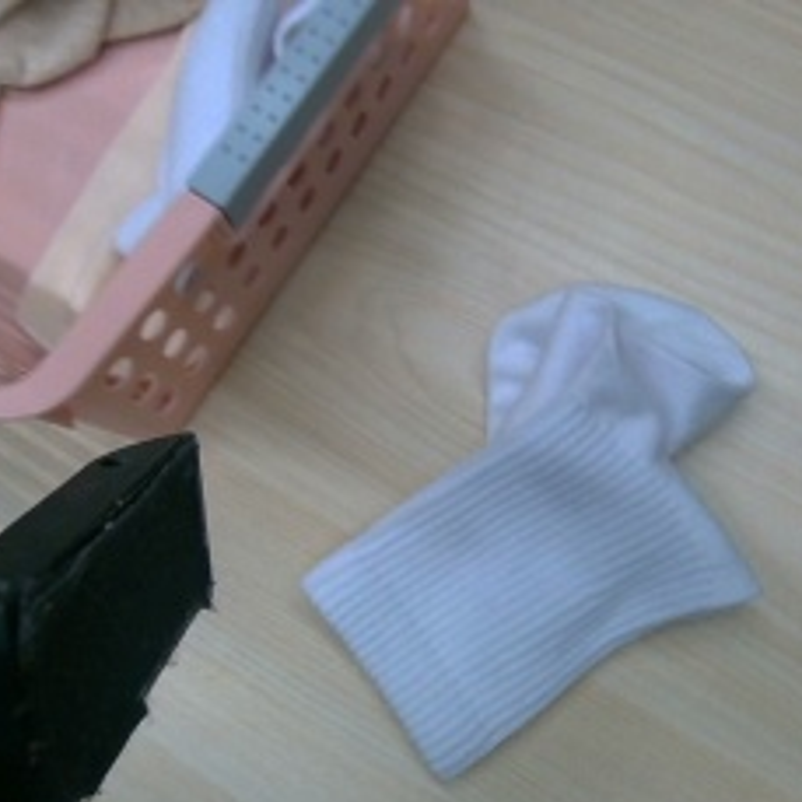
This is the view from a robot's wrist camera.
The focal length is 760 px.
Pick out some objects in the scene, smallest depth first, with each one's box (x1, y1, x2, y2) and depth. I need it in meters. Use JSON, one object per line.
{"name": "white sock", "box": [116, 0, 280, 256], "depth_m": 0.210}
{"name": "white sock", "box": [305, 284, 756, 777], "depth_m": 0.218}
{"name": "beige sock", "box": [18, 49, 182, 347], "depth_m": 0.250}

